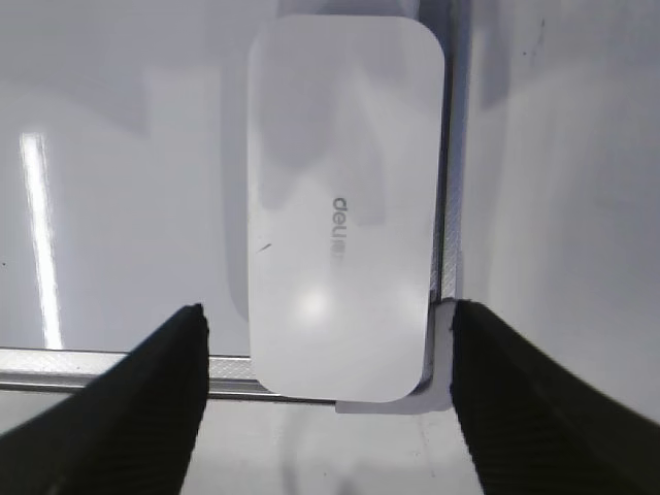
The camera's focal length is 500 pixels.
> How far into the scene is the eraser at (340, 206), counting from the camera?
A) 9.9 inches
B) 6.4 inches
B) 6.4 inches
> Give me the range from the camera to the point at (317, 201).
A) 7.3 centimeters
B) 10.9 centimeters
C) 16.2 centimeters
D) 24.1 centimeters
C) 16.2 centimeters
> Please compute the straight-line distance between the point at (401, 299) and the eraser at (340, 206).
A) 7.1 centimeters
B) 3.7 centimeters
B) 3.7 centimeters
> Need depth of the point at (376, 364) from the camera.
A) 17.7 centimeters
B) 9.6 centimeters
A) 17.7 centimeters
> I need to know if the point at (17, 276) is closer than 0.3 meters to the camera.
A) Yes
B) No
A) Yes
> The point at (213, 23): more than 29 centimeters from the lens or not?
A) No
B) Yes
A) No
